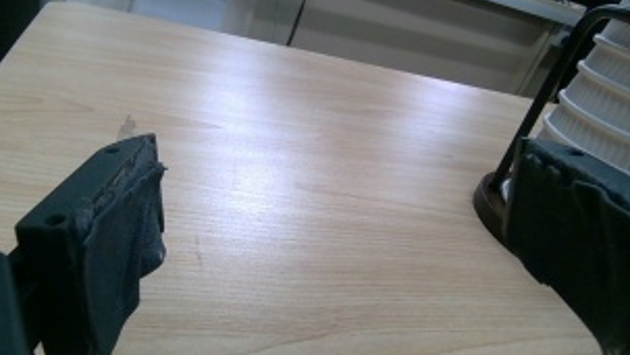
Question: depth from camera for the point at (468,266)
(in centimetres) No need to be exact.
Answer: approximately 23 centimetres

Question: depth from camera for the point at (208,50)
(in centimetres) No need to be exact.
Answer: approximately 37 centimetres

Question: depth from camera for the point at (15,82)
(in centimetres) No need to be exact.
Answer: approximately 24 centimetres

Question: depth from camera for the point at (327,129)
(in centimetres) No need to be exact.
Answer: approximately 31 centimetres

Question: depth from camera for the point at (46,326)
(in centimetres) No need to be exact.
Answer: approximately 7 centimetres

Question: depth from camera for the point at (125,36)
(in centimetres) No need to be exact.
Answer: approximately 34 centimetres

